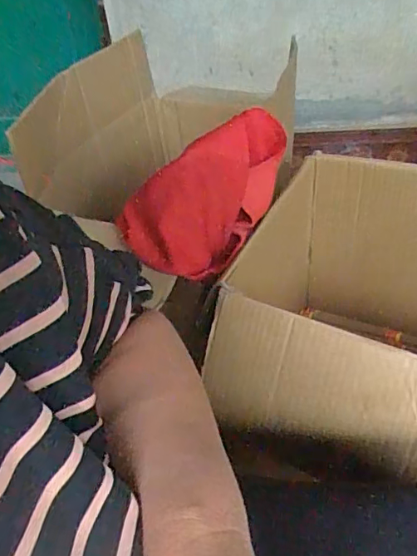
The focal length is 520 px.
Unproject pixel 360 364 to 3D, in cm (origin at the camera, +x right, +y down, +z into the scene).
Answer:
(14.5, 8.2, 49.6)

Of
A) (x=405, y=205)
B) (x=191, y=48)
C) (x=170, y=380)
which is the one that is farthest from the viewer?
(x=191, y=48)

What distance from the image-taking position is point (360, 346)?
49.3 centimetres

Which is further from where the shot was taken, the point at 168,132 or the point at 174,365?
the point at 168,132

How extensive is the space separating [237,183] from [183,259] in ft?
0.362

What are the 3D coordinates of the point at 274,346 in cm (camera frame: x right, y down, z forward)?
(6.9, 7.1, 54.2)

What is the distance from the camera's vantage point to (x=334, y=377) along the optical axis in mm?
514

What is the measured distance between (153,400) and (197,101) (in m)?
0.850

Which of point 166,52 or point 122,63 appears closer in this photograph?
point 122,63

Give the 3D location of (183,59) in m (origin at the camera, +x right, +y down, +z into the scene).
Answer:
(-0.059, -0.514, 1.199)

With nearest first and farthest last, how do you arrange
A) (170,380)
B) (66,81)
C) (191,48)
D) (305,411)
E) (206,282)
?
1. (170,380)
2. (305,411)
3. (206,282)
4. (66,81)
5. (191,48)

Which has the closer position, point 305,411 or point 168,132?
point 305,411

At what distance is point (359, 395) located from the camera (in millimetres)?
503

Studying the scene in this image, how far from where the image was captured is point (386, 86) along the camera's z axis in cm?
116.7

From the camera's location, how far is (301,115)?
50.69 inches

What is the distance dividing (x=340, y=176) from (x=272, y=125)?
170mm

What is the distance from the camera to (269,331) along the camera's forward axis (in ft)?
1.777

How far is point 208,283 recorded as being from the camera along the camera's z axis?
1.987 ft

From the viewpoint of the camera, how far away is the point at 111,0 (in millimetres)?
1189

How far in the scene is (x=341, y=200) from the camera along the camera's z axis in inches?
31.20

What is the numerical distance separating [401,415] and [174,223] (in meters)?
0.311

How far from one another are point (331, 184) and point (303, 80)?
0.527 metres

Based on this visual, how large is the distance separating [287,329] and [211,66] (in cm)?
86.8
